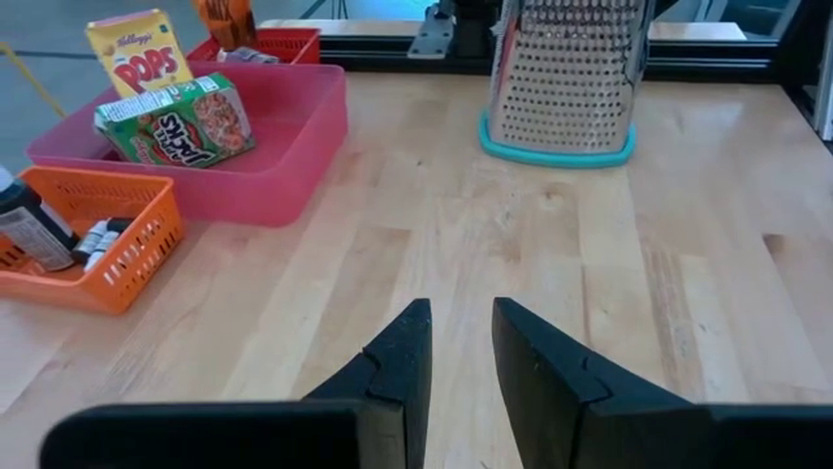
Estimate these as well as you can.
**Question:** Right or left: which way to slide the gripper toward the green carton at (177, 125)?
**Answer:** left

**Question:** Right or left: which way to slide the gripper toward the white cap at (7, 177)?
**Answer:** left

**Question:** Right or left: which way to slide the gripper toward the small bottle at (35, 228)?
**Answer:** left

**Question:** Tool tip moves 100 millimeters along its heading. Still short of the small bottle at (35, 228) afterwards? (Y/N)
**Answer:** Y

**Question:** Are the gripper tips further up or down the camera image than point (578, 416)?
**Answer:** up

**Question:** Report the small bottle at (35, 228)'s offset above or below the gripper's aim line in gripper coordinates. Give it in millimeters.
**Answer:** down 49 millimeters

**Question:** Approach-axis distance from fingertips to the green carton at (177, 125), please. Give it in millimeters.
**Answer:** about 317 millimeters

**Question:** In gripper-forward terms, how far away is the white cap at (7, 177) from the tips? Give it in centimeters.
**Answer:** about 20.9 centimeters

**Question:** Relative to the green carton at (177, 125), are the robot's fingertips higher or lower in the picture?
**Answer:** lower

